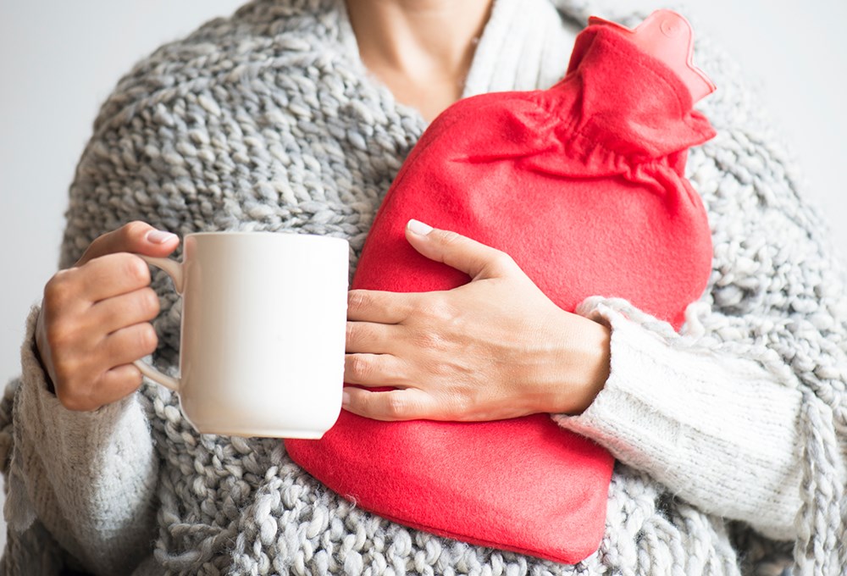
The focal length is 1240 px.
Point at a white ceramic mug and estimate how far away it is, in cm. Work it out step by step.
Location: (260, 332)
Edge pixels: (260, 232), (260, 435)
Size in the image = 435 - 232 = 203 px
Real size ≈ 9.6 cm
Depth = focal length × real size / size in the image = 1240 × 9.6 / 203 = 58.6 cm
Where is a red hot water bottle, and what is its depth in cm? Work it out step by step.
Location: (573, 249)
Edge pixels: (438, 533), (662, 12)
Size in the image = √((662 - 438)² + (533 - 12)²) = 567 px
Real size ≈ 33.1 cm
Depth = focal length × real size / size in the image = 1240 × 33.1 / 567 = 72.4 cm
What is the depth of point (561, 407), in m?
0.71
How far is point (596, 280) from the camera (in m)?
0.73
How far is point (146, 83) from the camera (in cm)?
85.0
